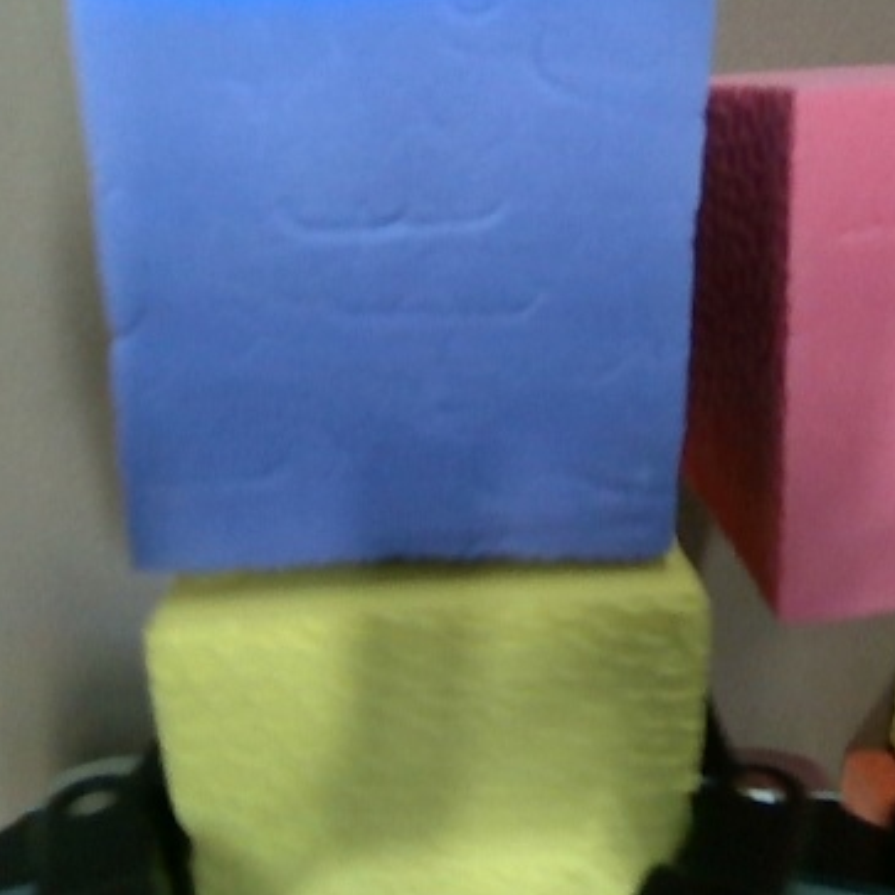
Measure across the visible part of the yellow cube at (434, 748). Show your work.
Physical span ≈ 5.8 cm
Endpoints: (165, 765), (704, 732)
Apparent span = sqrt((704 - 165)^2 + (765 - 732)^2) = 540 px
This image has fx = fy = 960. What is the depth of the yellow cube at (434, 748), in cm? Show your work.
Distance from the camera = focal length * physical span / apparent span = 960 * 5.8 / 540 = 10.3 cm
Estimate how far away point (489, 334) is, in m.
0.095
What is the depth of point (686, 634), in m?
0.101
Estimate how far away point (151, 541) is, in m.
0.097
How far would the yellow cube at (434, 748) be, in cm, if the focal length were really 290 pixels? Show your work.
Distance from the camera = focal length * physical span / apparent span = 290 * 5.8 / 540 = 3.1 cm
